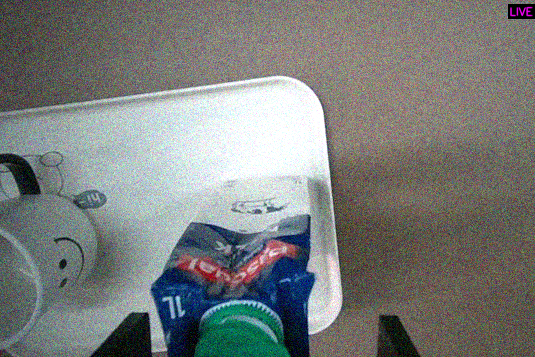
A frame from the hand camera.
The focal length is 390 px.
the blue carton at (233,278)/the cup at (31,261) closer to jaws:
The blue carton
